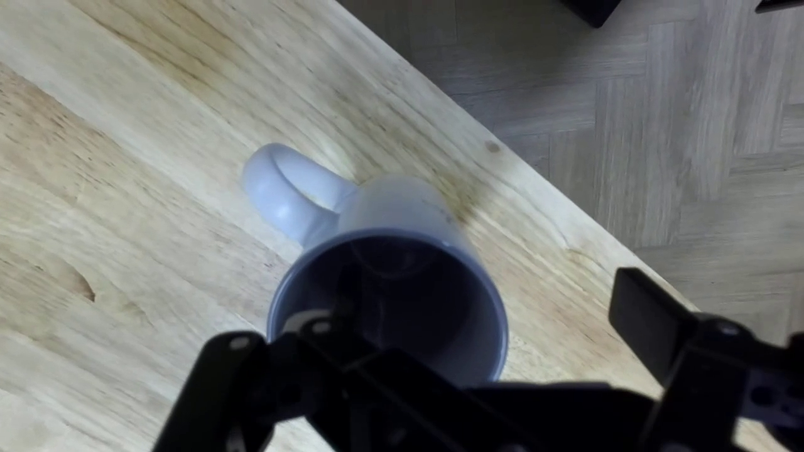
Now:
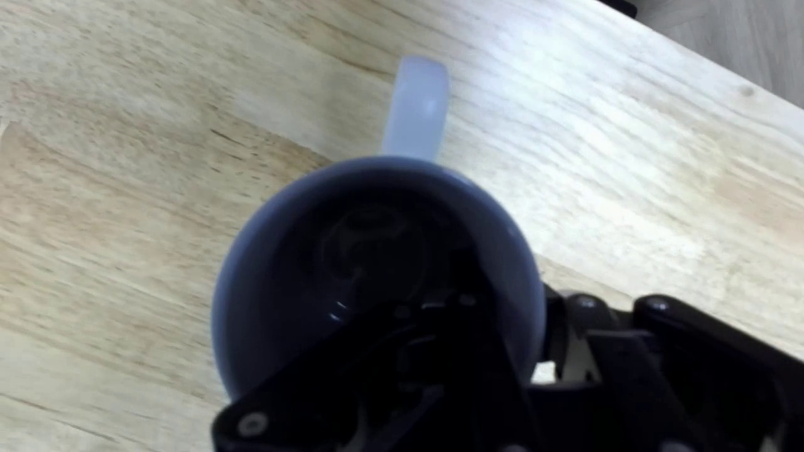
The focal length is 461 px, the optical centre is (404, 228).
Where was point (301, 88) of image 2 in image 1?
[49, 36]
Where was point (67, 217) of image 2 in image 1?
out of view
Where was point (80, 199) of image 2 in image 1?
out of view
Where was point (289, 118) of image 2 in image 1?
[36, 63]
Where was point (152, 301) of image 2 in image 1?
out of view
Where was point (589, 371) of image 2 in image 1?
on the gripper
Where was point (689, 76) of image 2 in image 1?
[439, 119]
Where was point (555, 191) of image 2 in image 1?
hidden
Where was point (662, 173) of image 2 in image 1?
hidden
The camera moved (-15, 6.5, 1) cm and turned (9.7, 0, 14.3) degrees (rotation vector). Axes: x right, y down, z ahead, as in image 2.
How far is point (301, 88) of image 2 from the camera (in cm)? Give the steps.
In image 1: (49, 36)
Lens distortion: small
Without the rotation = (49, 36) rotated by (-9.7, 0, -14.3) degrees = (37, 210)
Parallax in x = 37 - 301 = -264 px
Pixels from centre = 37 - 404 = -367 px
Depth = (focal length * move right - pixels from centre * move ahead) / parallax = (461 * (-15) - (-367) * 1) / (-264) = (-6915 - (-367)) / (-264) = -6548 / (-264) = 24.8 cm
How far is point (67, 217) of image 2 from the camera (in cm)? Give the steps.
In image 1: out of view, so can't triangulate
Depth by eye ~ 25.1 cm
